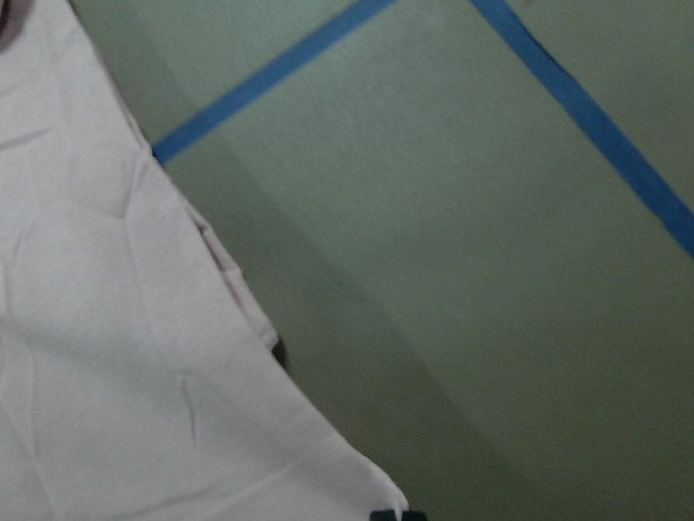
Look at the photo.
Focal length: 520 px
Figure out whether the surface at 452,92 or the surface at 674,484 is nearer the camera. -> The surface at 674,484
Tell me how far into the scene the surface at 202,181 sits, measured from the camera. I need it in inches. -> 8.2 inches
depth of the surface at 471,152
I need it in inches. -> 7.4 inches
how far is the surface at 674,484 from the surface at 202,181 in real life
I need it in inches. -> 7.6 inches
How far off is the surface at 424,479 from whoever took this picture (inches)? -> 6.8 inches
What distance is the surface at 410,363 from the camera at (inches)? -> 7.1 inches
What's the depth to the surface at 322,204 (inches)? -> 7.7 inches
